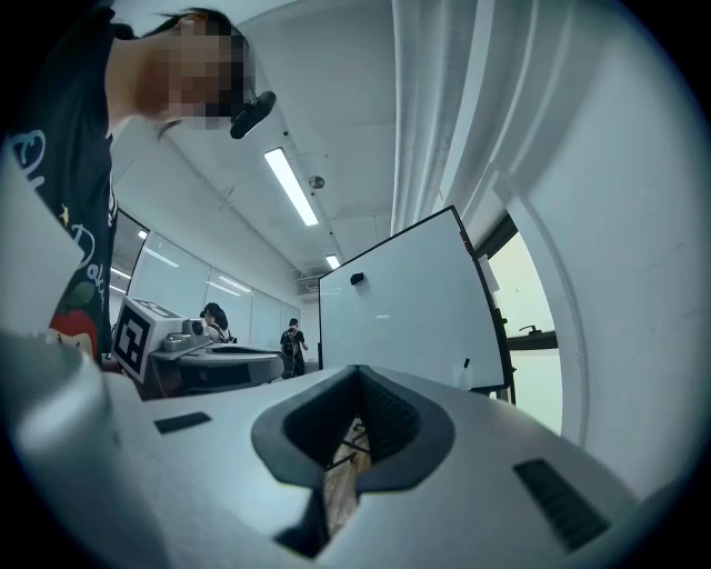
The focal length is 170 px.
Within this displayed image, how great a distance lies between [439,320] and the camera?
75.9cm

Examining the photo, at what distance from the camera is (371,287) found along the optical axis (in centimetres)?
109.5

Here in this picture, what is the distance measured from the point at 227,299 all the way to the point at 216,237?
1116 millimetres

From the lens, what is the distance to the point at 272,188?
7.691 feet

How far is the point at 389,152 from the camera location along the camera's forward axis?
193.8 centimetres

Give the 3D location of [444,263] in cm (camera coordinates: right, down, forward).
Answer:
(44.5, -9.8, 79.2)

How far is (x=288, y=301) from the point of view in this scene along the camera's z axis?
4.397 metres

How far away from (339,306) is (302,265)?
3744 millimetres

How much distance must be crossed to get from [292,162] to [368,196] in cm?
130.3

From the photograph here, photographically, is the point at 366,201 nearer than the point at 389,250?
No

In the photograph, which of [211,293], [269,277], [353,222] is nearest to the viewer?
[211,293]

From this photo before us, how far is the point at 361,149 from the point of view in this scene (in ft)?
6.228

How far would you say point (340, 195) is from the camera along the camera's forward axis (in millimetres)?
2608

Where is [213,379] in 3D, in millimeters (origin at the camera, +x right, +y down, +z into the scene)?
(-126, 84, 107)

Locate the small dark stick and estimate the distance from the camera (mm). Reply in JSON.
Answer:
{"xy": [467, 363], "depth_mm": 595}

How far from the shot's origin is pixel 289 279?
4.536 m

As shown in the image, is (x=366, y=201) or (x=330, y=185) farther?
(x=366, y=201)

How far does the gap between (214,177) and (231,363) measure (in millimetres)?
3320
